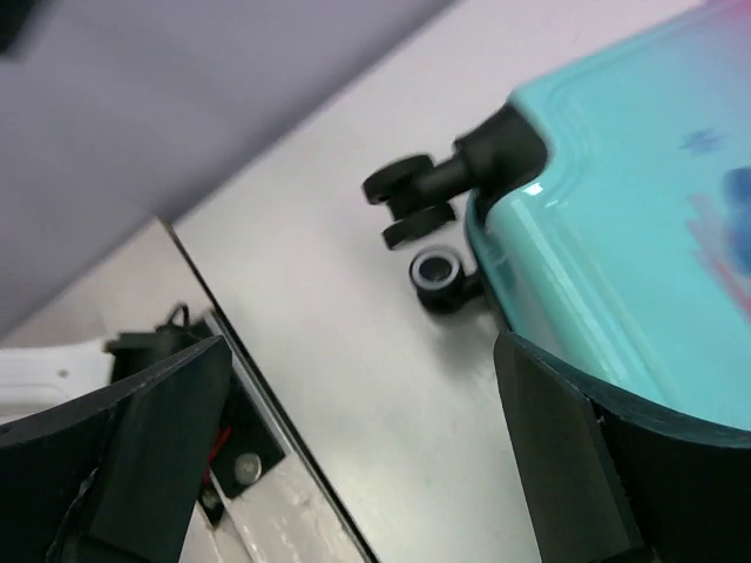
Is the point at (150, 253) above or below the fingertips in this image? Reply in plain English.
In the image, the point at (150, 253) is above the fingertips.
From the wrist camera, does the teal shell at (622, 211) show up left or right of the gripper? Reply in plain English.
In this image, the teal shell at (622, 211) sits on the gripper's right.
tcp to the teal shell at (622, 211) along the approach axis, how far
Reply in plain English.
Along where the gripper points, the separation between its tips and the teal shell at (622, 211) is 0.102 m.
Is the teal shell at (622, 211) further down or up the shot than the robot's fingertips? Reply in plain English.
In the shot, the teal shell at (622, 211) appears further up.
